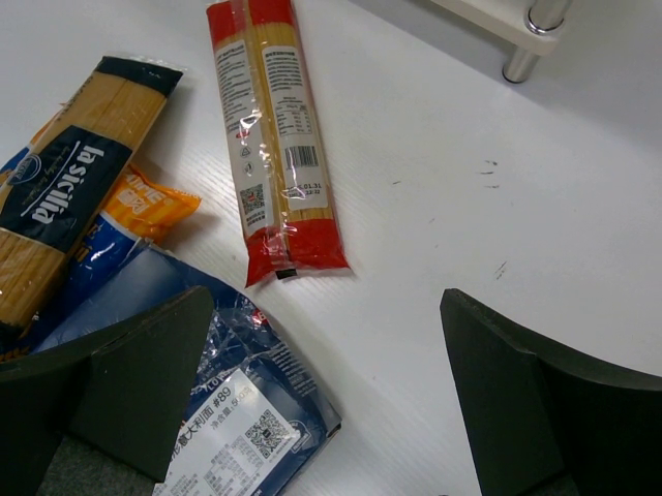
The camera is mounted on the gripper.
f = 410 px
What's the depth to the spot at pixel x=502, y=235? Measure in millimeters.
347 millimeters

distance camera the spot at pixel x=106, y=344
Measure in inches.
3.5 inches

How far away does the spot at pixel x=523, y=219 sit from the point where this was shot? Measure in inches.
13.7 inches

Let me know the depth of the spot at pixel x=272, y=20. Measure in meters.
0.383 meters

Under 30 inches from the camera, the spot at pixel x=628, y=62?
yes

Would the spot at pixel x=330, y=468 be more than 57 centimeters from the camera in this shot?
no

